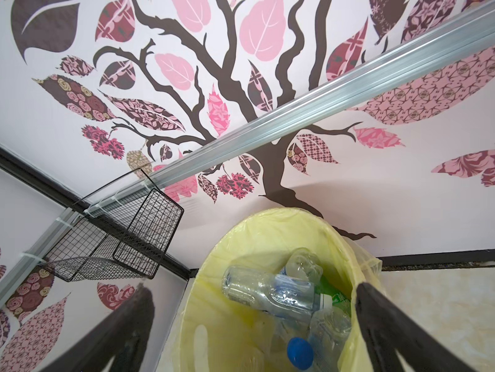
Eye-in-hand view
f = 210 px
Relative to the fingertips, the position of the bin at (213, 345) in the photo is lower.
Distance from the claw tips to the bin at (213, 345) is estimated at 12.6 inches.
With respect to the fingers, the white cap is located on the right.
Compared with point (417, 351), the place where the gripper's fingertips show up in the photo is higher.
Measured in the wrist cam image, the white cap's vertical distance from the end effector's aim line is 8.8 inches down.
